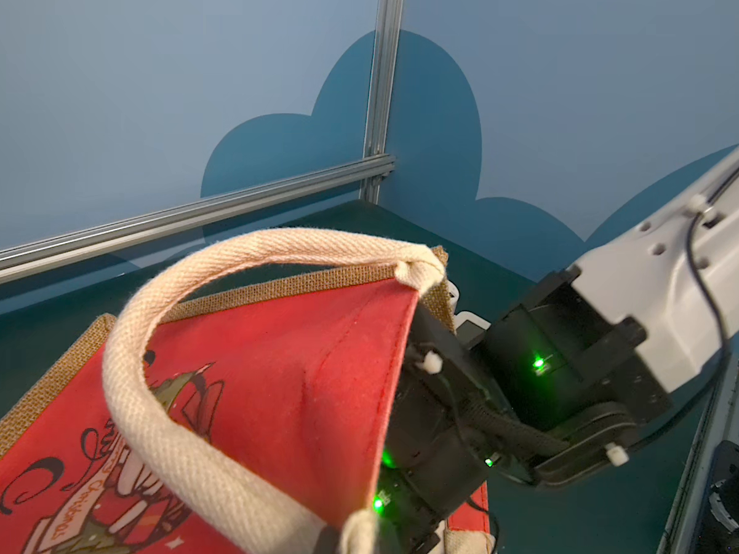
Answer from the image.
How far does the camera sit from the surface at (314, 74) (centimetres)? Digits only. 75
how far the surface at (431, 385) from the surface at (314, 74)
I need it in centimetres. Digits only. 70
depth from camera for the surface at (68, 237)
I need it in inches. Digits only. 21
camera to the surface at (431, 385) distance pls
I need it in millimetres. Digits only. 175
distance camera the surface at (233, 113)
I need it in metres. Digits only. 0.67
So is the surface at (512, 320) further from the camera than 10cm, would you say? yes
